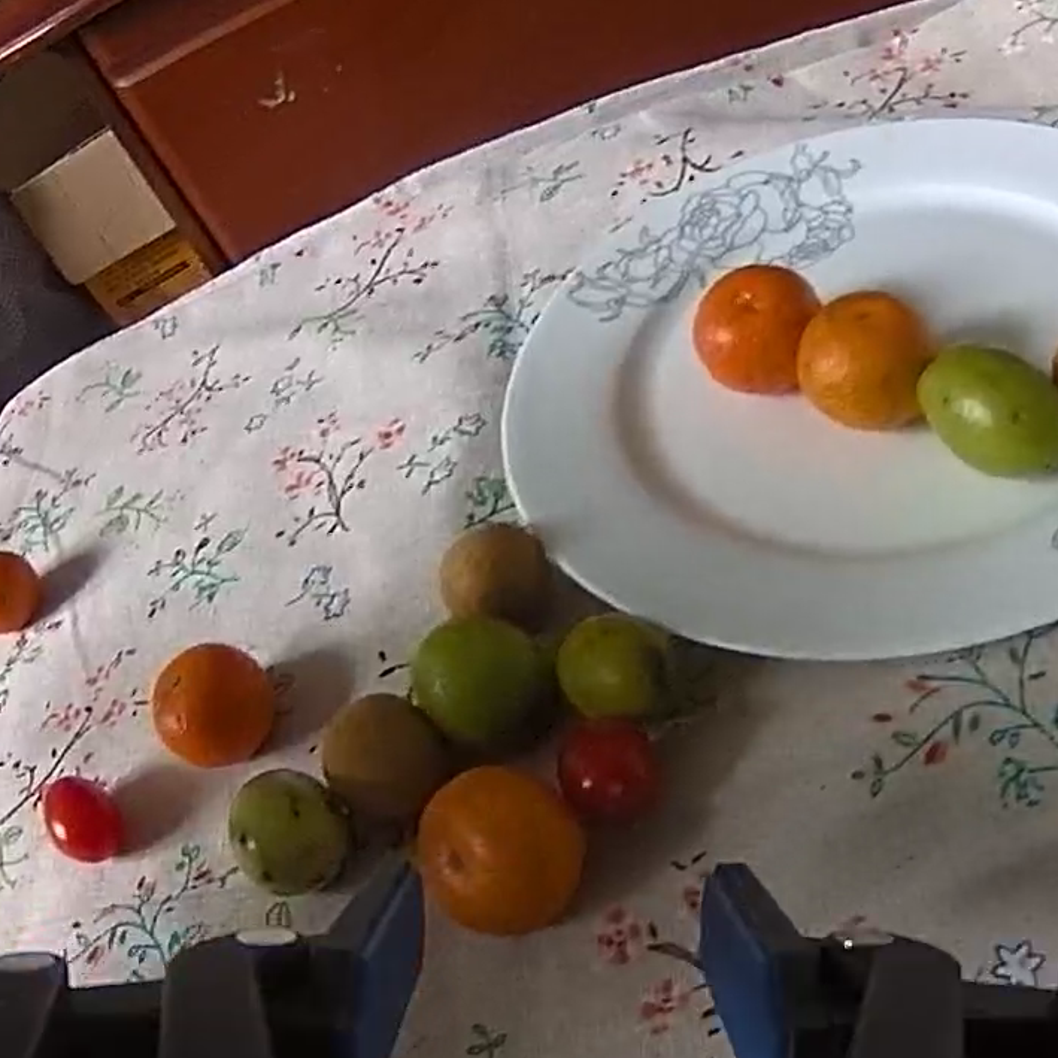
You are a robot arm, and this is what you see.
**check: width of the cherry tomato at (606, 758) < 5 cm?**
yes

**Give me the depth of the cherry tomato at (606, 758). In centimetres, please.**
about 21.4 cm

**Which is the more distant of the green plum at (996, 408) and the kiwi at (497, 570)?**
the kiwi

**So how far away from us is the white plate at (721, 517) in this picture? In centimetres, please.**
about 26.0 cm

